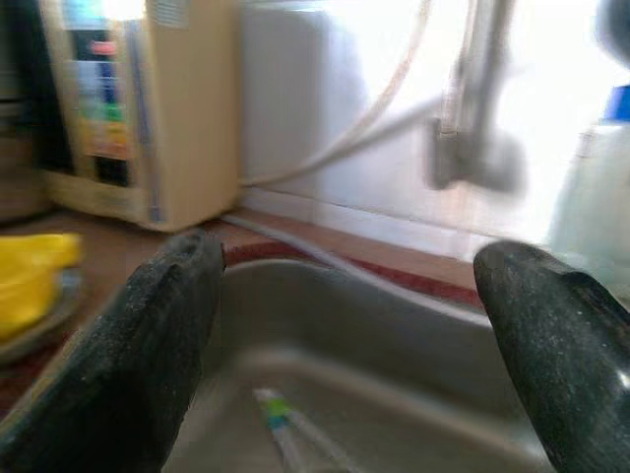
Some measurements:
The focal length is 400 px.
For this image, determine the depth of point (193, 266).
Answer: I'd say 8.1 cm.
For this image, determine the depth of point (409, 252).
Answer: I'd say 48.3 cm.
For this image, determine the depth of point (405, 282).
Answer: I'd say 42.0 cm.
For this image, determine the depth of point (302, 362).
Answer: I'd say 49.0 cm.
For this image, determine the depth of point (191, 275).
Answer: I'd say 7.9 cm.
